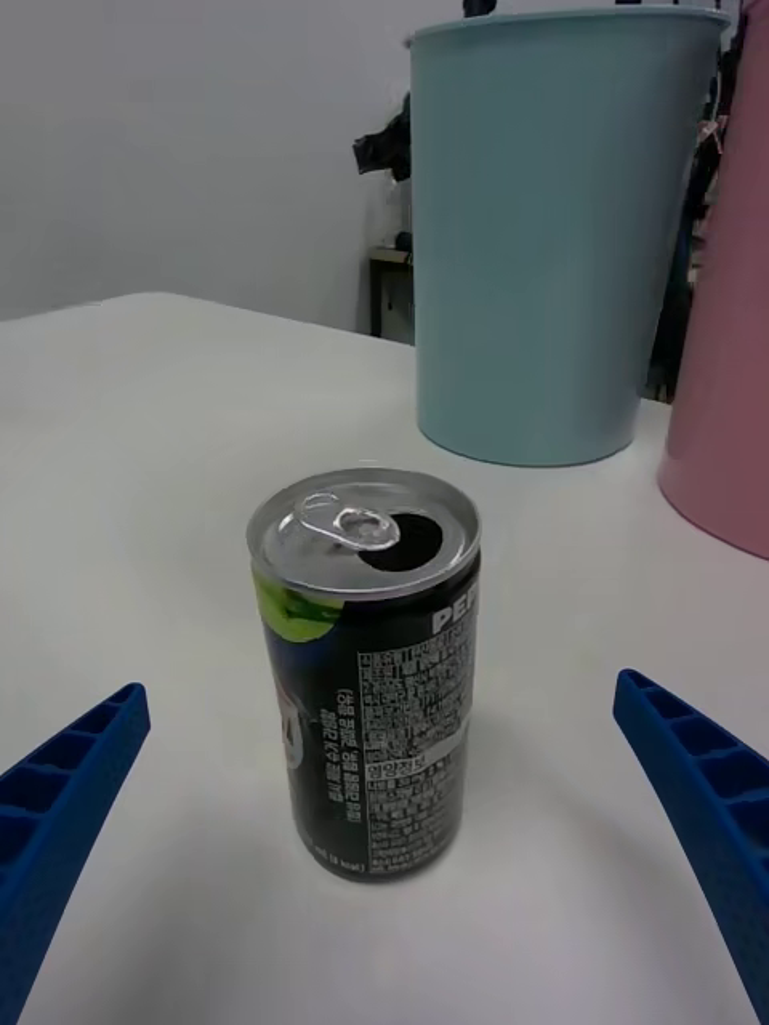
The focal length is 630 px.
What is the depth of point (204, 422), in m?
0.460
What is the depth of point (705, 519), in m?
0.316
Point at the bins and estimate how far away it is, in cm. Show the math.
Location: (563, 242)
Opposite edges: (544, 466), (567, 12)
Apparent size = sqrt((567 - 544)^2 + (466 - 12)^2) = 455 px
Actual size ≈ 21.9 cm
Distance from the camera = focal length * actual size / apparent size = 630 * 21.9 / 455 = 30.3 cm
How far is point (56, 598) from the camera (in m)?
0.287
